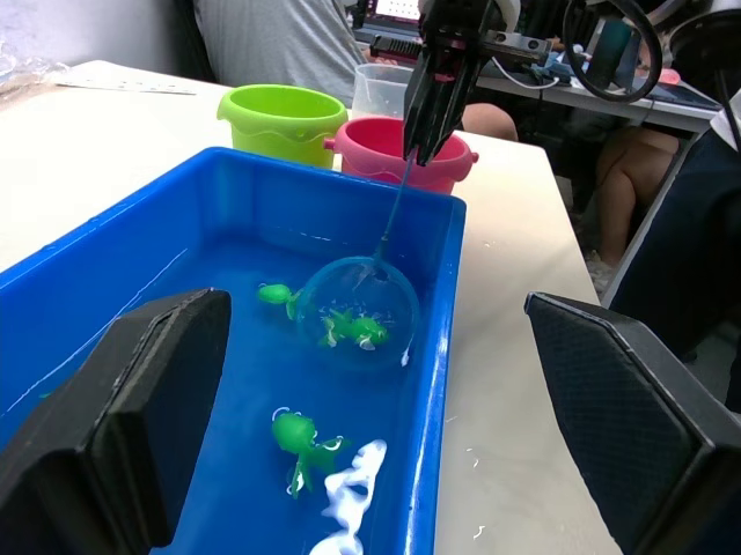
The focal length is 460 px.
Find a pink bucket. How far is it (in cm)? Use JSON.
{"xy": [368, 161], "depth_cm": 31.9}
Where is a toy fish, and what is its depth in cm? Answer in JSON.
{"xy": [364, 330], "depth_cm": 27.4}
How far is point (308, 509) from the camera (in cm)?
19.1
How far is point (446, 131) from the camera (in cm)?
29.2
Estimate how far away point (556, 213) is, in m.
0.519
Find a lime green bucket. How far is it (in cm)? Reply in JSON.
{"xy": [281, 121], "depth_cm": 36.3}
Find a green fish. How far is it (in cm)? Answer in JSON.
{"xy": [279, 294], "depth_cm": 29.9}
